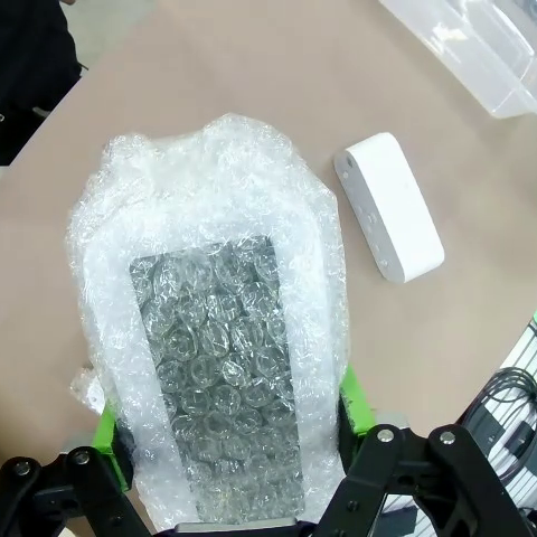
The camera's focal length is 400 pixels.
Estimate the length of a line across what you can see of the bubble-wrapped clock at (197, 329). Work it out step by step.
Real size ≈ 7.4 cm
Edge pixels: (90, 345), (346, 307)
Apparent size = sqrt((346 - 90)^2 + (345 - 307)^2) = 259 px
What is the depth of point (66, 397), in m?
0.427
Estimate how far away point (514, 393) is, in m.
0.546
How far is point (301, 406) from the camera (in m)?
0.116
